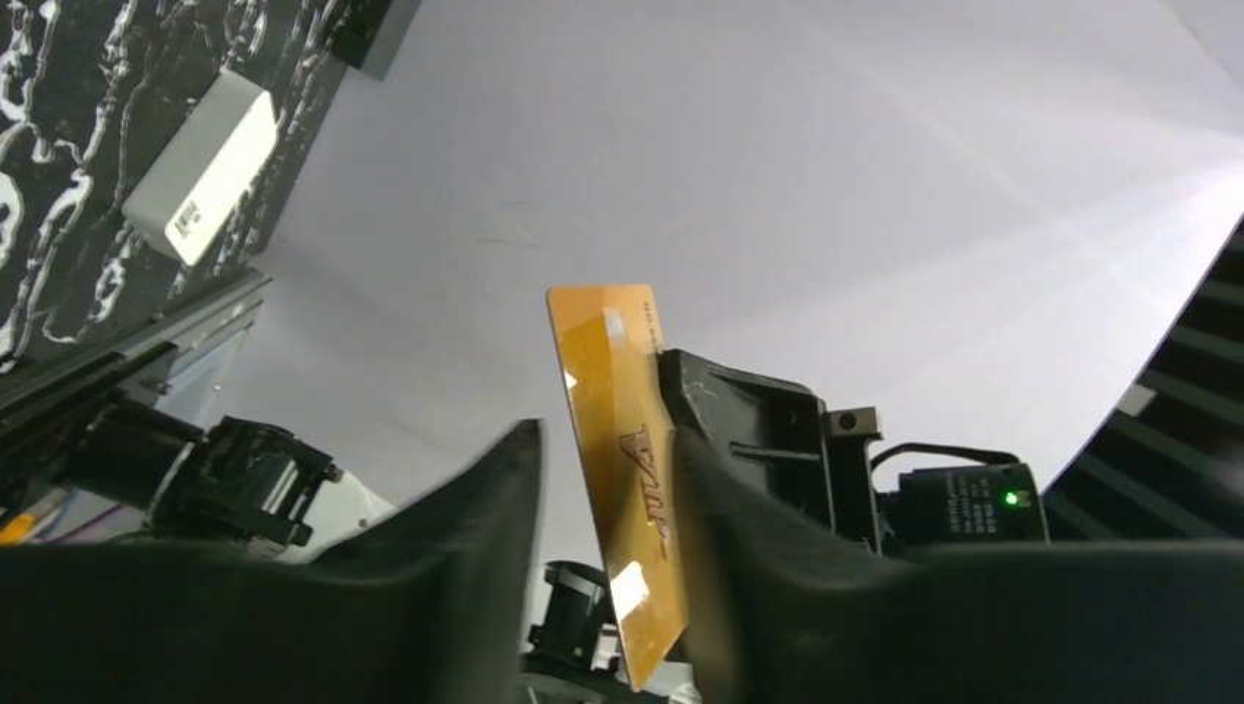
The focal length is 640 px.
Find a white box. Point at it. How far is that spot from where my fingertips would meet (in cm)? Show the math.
Where the fingertips would meet: at (600, 433), depth ≈ 14.9 cm
White box: at (213, 157), depth ≈ 34.5 cm
Forward = object depth − fingertip depth = 34.5 − 14.9 = 19.6 cm
Right of the fingertips ≈ -21.6 cm
Down from the fingertips ≈ -12.8 cm
Total distance = √(forward² + right² + down²) = √(19.6² + (-21.6)² + (-12.8)²) = 31.9 cm
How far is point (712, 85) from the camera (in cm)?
64.9
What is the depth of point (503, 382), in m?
0.734
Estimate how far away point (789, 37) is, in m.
0.641
